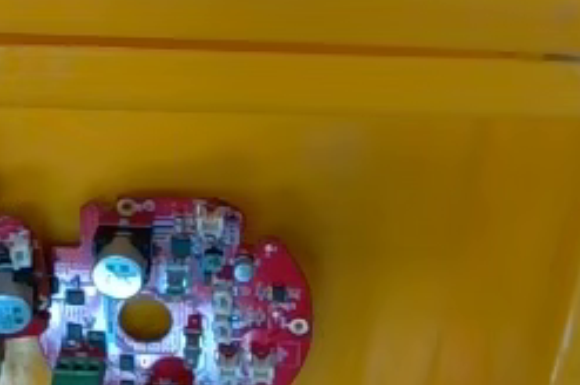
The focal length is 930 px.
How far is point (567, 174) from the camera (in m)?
0.247
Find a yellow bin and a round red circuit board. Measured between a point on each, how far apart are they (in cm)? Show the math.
Yellow bin: pixel (468, 271), depth ≈ 30.2 cm
Round red circuit board: pixel (228, 318), depth ≈ 29.6 cm
Difference across the image ≈ 8.0 cm
Depth difference = 30.2 − 29.6 = 0.6 cm
Distance = √(difference across the image² + depth difference²) = √(8.0² + 0.6²) = 8.0 cm
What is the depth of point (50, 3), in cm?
19.9
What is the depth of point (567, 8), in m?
0.210
